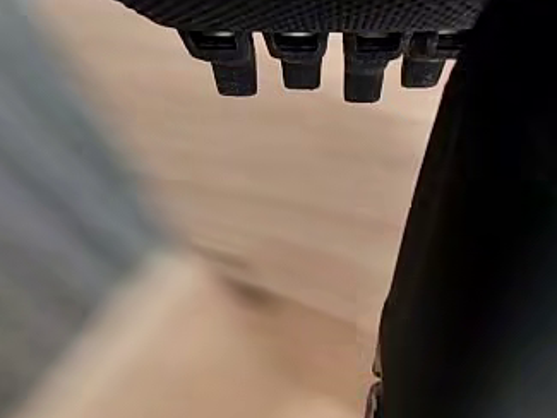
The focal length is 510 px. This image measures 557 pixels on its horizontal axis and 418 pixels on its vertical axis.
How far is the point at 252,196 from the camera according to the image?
493 millimetres

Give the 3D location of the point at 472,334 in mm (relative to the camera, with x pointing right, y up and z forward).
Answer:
(20, -13, 51)

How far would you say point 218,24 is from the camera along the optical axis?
8.2 cm

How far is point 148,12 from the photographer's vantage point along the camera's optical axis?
0.081 meters

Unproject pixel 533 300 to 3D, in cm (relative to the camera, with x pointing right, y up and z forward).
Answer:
(2.4, -0.8, 4.6)

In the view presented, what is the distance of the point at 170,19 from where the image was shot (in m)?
0.084

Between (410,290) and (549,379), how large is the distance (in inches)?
0.66

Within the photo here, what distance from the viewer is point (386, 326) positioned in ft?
0.222

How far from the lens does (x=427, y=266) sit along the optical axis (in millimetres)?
55

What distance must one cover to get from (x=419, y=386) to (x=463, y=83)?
0.112 feet

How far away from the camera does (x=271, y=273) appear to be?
1.899 feet

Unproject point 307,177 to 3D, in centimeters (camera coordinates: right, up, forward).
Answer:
(2.4, 2.7, 41.6)

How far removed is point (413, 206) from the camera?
0.206 feet

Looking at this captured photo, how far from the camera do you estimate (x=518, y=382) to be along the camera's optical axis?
49 millimetres
